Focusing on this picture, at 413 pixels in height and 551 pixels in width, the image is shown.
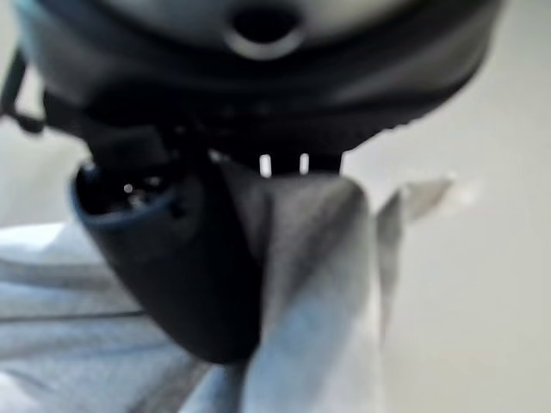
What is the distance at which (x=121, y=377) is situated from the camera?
100 millimetres

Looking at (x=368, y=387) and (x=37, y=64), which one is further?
(x=368, y=387)

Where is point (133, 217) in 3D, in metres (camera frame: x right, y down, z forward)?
(-0.033, 0.000, 0.061)

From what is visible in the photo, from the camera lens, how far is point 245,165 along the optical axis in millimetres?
91

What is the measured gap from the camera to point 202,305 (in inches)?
3.08

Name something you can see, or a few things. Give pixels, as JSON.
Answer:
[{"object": "fabric", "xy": [318, 292]}]

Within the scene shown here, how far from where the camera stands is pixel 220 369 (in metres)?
0.098

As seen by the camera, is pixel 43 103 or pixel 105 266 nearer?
pixel 43 103

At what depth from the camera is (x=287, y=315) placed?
7.7cm

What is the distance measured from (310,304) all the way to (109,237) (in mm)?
56

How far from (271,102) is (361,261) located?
0.185 feet

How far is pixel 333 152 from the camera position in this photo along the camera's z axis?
7.8 cm

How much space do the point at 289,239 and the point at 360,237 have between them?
0.023 meters

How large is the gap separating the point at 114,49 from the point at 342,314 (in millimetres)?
81

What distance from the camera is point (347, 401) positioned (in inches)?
2.65

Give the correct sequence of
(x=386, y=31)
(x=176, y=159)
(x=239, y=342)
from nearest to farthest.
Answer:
1. (x=386, y=31)
2. (x=176, y=159)
3. (x=239, y=342)

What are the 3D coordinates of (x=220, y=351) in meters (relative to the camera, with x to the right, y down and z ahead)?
(-0.019, 0.048, 0.092)

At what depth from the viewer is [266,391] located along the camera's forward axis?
67 millimetres
